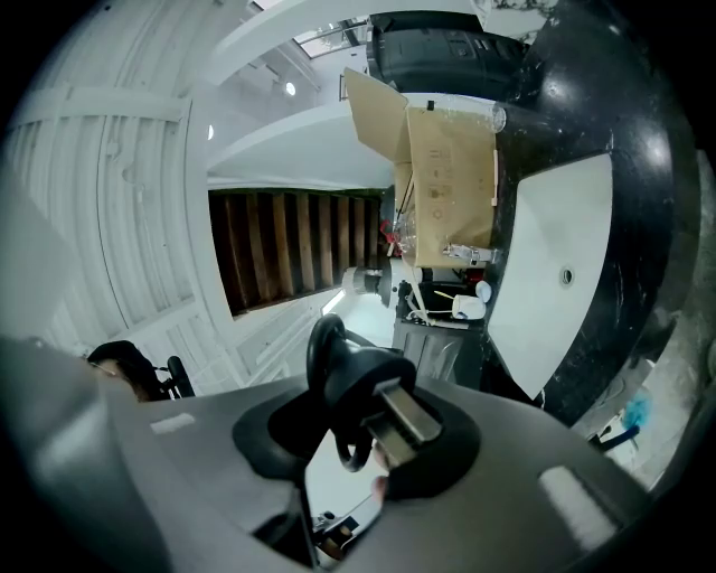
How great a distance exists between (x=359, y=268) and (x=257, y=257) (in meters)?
1.157

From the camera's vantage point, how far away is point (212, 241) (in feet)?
3.893

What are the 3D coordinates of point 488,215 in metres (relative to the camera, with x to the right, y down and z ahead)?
(0.415, -0.223, 0.435)

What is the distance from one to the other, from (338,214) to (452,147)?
1.932 m

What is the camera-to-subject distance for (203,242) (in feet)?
3.618

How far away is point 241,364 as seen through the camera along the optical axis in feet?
5.104

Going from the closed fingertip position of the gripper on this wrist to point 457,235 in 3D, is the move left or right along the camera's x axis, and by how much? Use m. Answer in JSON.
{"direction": "right", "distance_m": 0.322}

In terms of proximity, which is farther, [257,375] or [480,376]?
[257,375]

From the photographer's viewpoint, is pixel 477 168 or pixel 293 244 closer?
pixel 477 168

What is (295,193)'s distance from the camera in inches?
66.94

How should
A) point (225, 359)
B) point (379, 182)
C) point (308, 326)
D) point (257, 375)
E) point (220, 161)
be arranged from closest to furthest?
point (220, 161) → point (225, 359) → point (257, 375) → point (379, 182) → point (308, 326)

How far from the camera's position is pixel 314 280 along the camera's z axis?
2.138 metres

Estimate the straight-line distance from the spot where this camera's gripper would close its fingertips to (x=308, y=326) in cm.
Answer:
292.2

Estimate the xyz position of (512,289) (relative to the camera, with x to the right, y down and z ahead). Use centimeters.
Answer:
(40.0, 0.9, 34.5)

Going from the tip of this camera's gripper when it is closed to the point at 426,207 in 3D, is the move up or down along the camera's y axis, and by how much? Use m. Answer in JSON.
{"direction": "up", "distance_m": 0.292}

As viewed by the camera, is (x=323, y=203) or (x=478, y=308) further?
(x=323, y=203)

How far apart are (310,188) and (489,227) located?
6.109 feet

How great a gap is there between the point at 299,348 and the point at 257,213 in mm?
2261

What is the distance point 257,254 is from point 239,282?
0.350 m

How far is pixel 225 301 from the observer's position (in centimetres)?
138.3

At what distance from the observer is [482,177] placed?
1.289 ft

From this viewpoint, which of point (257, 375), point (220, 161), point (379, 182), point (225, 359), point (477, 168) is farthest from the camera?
point (379, 182)

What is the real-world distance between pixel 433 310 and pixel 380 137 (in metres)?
0.910

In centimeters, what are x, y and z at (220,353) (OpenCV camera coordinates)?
(-128.5, 63.5, 128.8)

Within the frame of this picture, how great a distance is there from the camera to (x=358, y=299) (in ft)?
15.720

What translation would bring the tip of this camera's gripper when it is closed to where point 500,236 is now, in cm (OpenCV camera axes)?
(42.7, -19.7, 29.3)

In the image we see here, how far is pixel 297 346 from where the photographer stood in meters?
2.646
